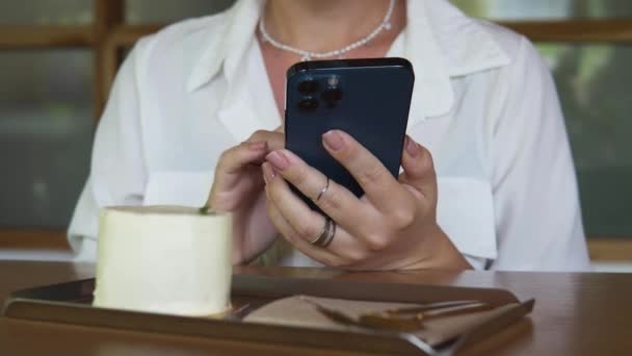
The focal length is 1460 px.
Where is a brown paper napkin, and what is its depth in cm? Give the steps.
Pixel: (357, 308)
Edge pixels: (251, 312), (517, 304)
Size in the image = √((517 − 251)² + (312 − 304)²) = 266 px
Actual size ≈ 14.6 cm
Distance = focal length × actual size ÷ size in the image = 1460 × 14.6 ÷ 266 = 80.1 cm
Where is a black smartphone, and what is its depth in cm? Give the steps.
Pixel: (348, 111)
Edge pixels: (285, 136), (414, 82)
Size in the image = √((414 − 285)² + (136 − 82)²) = 140 px
Actual size ≈ 9.3 cm
Distance = focal length × actual size ÷ size in the image = 1460 × 9.3 ÷ 140 = 97.0 cm
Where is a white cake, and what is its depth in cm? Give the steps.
Pixel: (164, 260)
Edge pixels: (98, 255), (231, 265)
Size in the image = √((231 − 98)² + (265 − 255)²) = 133 px
Actual size ≈ 7.6 cm
Distance = focal length × actual size ÷ size in the image = 1460 × 7.6 ÷ 133 = 83.4 cm
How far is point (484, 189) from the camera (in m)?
1.367
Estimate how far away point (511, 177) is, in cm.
137.9
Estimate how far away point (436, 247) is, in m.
1.144
